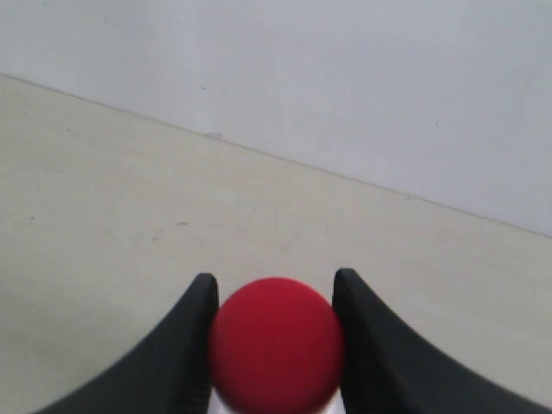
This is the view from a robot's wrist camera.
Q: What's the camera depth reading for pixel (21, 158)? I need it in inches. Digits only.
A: 16.6
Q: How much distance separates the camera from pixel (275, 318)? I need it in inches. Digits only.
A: 3.7
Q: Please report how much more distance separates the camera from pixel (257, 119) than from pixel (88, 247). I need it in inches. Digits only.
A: 2.7
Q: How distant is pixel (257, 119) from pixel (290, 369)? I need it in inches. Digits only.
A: 14.4
